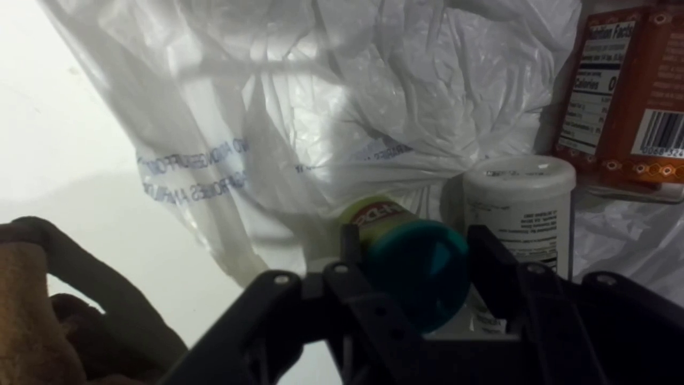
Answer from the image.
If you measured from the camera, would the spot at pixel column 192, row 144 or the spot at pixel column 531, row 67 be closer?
The spot at pixel column 192, row 144.
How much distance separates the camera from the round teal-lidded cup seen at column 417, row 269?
Approx. 15.9 cm.
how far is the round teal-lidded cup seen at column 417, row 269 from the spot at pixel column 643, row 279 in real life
Approx. 12.7 cm.
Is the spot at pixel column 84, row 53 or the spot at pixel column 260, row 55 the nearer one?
The spot at pixel column 84, row 53.
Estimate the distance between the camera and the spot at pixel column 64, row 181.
Approx. 19.8 cm.
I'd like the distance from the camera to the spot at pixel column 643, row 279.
Approx. 19.7 cm.
